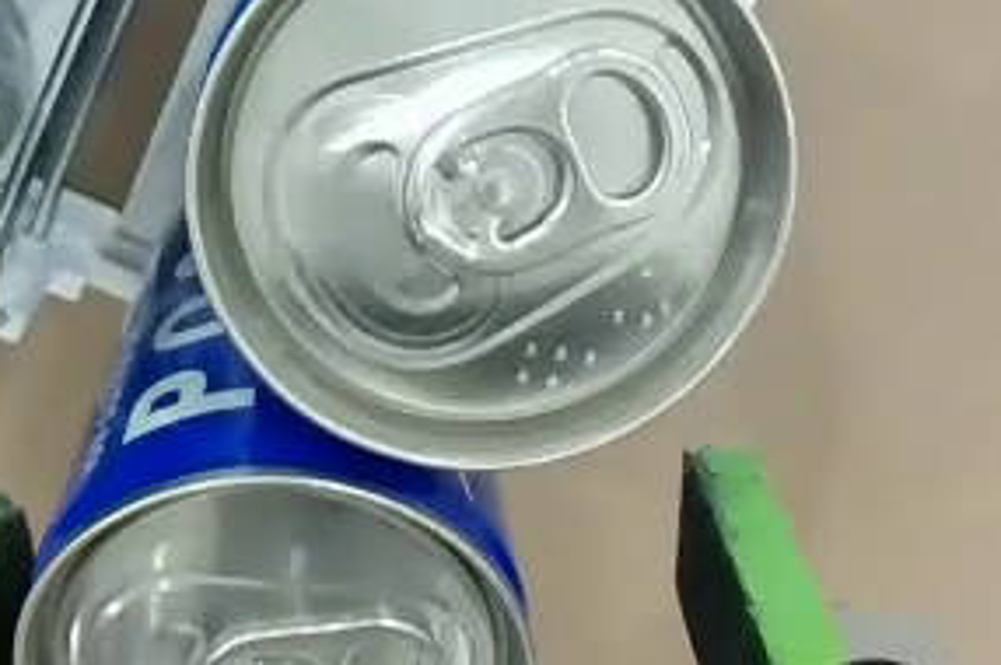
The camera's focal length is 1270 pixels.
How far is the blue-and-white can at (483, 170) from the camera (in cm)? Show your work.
Actual span ≈ 5.1 cm
Opposite edges: (207, 75), (772, 270)
Span in pixels = √((772 − 207)² + (270 − 75)²) = 598 px
Depth = focal length × actual span / span in pixels = 1270 × 5.1 / 598 = 10.8 cm
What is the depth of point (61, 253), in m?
0.241
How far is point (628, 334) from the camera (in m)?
0.109
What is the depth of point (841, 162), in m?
0.260
